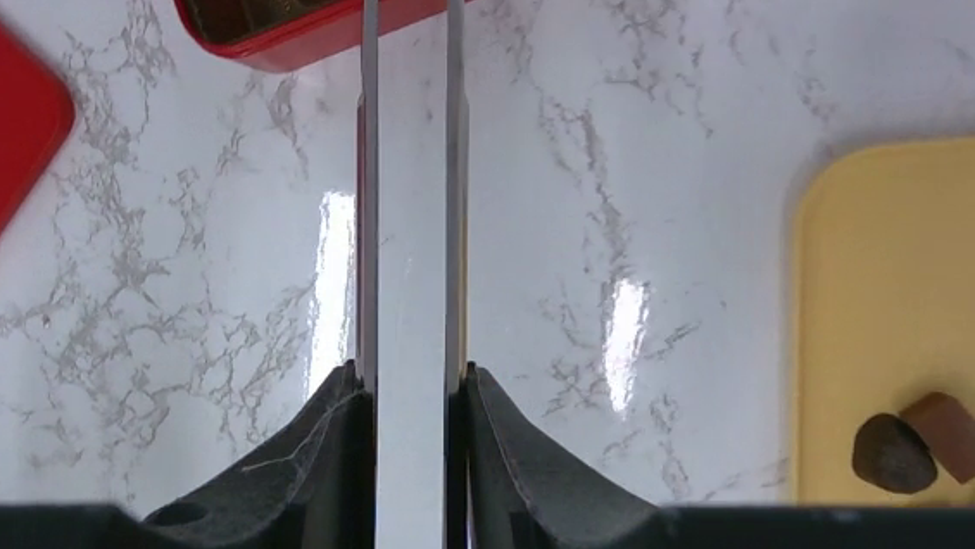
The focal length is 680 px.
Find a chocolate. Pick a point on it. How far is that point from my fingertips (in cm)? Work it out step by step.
Where the fingertips would meet: pixel (410, 382), depth ≈ 14.9 cm
Chocolate: pixel (893, 458), depth ≈ 29.3 cm
Forward = object depth - fingertip depth = 29.3 - 14.9 = 14.4 cm
Right of the fingertips ≈ 21.0 cm
Down from the fingertips ≈ 5.4 cm
Straight-line distance = sqrt(forward^2 + right^2 + down^2) = sqrt(14.4^2 + 21.0^2 + 5.4^2) = 26.0 cm
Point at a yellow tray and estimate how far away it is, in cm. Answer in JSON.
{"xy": [884, 227], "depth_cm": 29.2}
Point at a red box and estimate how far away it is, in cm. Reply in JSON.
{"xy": [321, 26], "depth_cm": 27.4}
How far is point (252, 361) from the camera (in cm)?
36.1
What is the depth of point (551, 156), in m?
0.315
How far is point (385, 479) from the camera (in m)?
0.359
